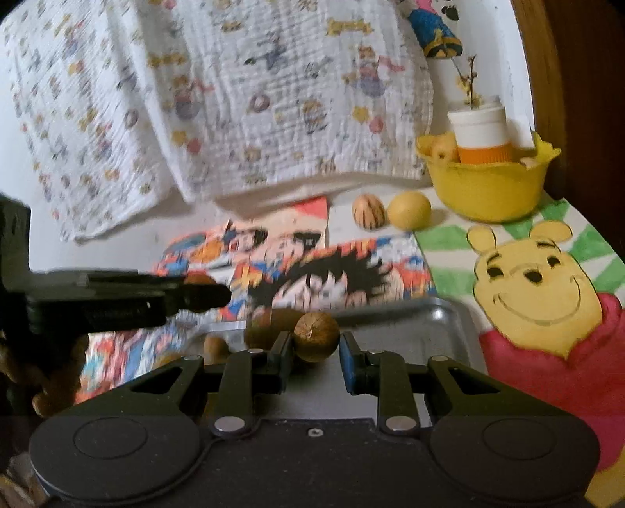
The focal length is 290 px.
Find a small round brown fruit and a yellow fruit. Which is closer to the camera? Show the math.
Small round brown fruit: at (317, 332), depth: about 13.7 cm
Yellow fruit: at (409, 212), depth: about 36.9 cm
Comparison: 13.7 < 36.9
Closer to the camera: small round brown fruit
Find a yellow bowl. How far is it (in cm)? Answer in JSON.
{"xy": [500, 191], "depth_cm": 29.3}
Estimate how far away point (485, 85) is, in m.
0.367
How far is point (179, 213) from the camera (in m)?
0.577
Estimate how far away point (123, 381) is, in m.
0.299
